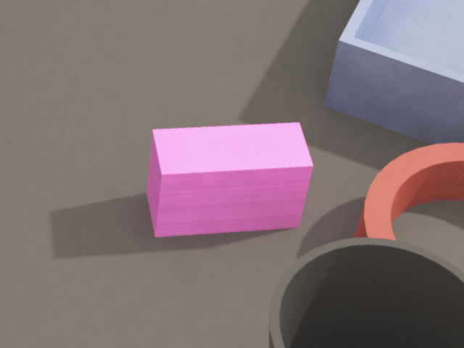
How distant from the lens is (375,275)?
390 millimetres

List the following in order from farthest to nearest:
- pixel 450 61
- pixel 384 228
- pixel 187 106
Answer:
pixel 450 61
pixel 187 106
pixel 384 228

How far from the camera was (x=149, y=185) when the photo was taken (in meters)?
0.486

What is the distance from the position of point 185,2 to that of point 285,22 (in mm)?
50

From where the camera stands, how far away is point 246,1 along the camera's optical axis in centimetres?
59.2

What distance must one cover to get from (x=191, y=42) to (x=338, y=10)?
8.0cm

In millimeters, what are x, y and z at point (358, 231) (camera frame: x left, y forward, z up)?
(-50, 478, -23)

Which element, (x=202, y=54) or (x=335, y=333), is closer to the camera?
(x=335, y=333)

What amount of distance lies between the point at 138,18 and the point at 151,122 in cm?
7.2

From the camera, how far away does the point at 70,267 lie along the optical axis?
464 mm

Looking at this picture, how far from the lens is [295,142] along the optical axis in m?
0.474

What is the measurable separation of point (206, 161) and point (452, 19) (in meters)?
0.194

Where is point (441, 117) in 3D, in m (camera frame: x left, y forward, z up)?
(-0.091, 0.524, 0.024)

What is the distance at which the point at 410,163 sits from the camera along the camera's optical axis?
0.491m

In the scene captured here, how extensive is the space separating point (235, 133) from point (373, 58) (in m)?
0.081

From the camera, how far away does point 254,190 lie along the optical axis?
470mm

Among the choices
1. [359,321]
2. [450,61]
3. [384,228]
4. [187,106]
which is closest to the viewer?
[359,321]

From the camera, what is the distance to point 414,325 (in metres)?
0.397

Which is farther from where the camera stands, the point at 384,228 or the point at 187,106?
the point at 187,106

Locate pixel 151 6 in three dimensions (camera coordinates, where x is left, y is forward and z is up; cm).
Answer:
(3.9, 58.1, 8.1)

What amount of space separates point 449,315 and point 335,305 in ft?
0.122

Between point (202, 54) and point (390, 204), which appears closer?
point (390, 204)

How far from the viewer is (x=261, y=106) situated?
0.540m
